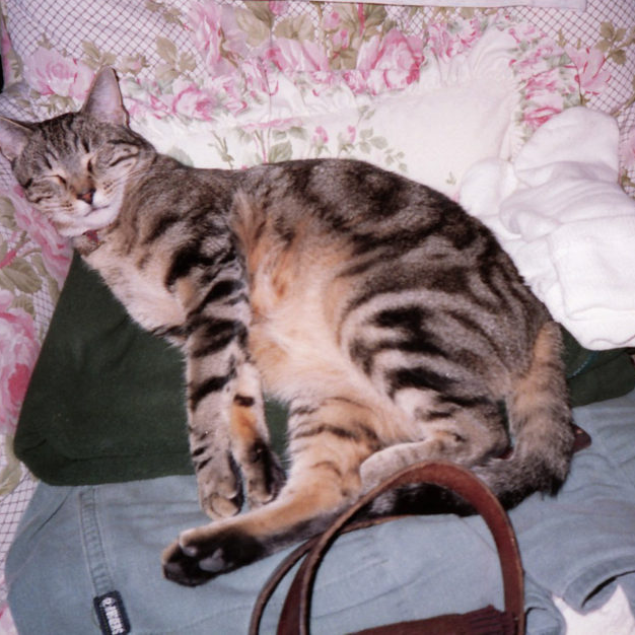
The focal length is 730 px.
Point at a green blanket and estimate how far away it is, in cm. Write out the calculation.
Position in the image: (144, 395)
Edges: (24, 400), (632, 369)
Size in pixels = √((632 − 24)² + (400 − 369)²) = 609 px
Real size ≈ 40.3 cm
Distance from the camera = focal length × real size / size in pixels = 730 × 40.3 / 609 = 48.3 cm
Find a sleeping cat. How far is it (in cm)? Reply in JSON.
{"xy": [305, 324], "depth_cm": 52.3}
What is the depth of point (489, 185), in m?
0.584
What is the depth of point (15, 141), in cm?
55.0
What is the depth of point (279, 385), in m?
0.529
